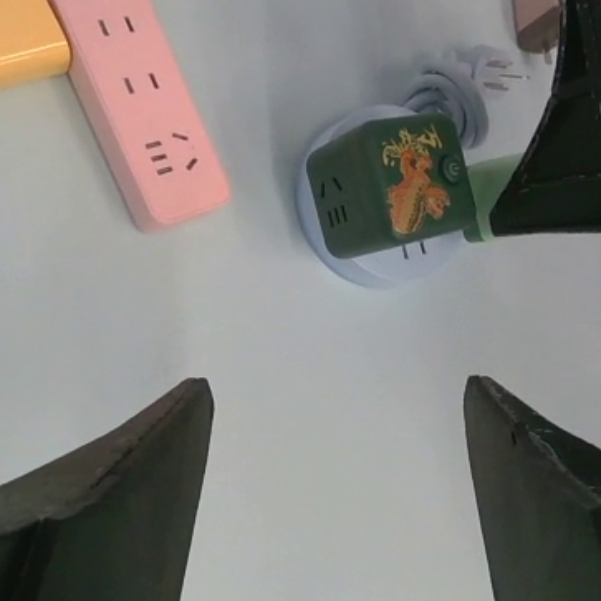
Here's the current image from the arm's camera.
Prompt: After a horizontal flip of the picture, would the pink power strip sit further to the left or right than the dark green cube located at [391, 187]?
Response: Right.

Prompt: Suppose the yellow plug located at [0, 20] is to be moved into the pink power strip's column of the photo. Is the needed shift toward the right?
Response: Yes.

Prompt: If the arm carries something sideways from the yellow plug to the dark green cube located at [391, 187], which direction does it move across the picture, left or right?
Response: Right.

